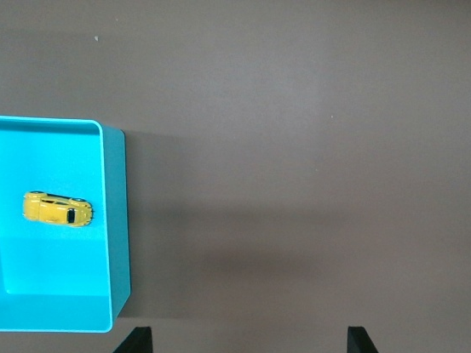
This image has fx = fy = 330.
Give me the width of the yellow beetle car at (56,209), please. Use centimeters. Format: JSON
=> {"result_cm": 5}
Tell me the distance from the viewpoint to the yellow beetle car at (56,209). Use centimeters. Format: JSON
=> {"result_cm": 52}
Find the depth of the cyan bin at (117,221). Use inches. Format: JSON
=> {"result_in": 20}
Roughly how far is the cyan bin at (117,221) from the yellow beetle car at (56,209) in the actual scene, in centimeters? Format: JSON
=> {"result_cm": 10}
